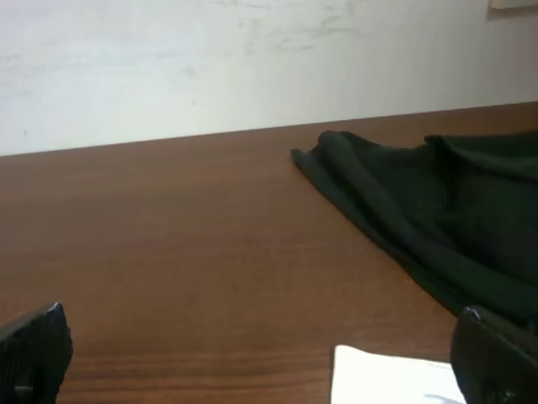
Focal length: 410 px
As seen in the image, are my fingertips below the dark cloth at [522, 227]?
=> yes
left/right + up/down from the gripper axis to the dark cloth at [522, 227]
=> right 194 millimeters, then down 91 millimeters
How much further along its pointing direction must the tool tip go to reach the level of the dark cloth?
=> around 190 millimeters
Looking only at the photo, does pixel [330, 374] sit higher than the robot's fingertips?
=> no
